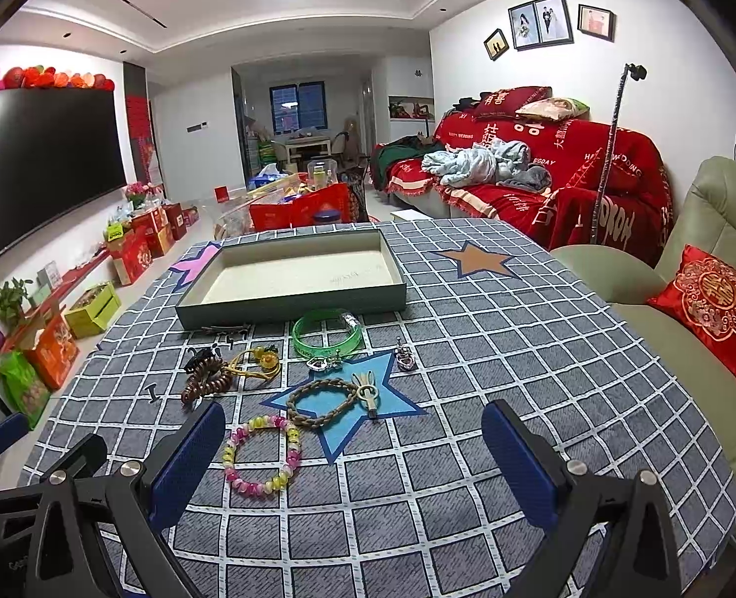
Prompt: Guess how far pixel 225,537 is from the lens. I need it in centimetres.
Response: 13.7

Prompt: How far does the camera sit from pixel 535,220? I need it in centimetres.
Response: 94.6

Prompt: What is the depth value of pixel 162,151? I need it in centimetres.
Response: 362.0

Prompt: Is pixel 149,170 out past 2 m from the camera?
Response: Yep

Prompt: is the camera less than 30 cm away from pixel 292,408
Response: Yep

